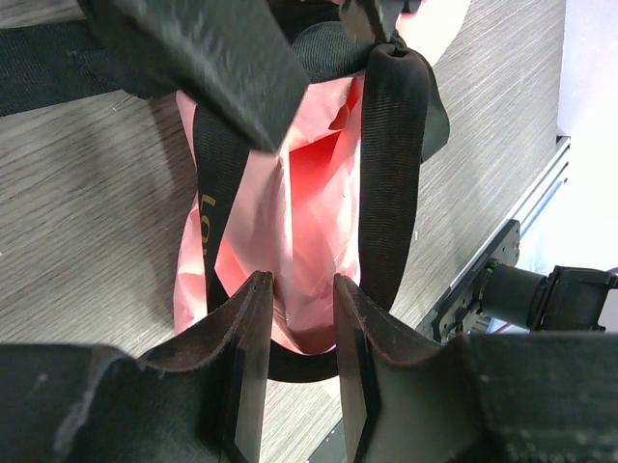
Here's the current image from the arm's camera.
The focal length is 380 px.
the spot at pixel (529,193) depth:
20.0 inches.
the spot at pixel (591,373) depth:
1.3 inches.
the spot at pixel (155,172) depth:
6.5 inches.
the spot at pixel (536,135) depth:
18.8 inches.
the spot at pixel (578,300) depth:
13.7 inches.
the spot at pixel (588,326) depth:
13.1 inches.
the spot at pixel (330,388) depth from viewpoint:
11.5 inches.
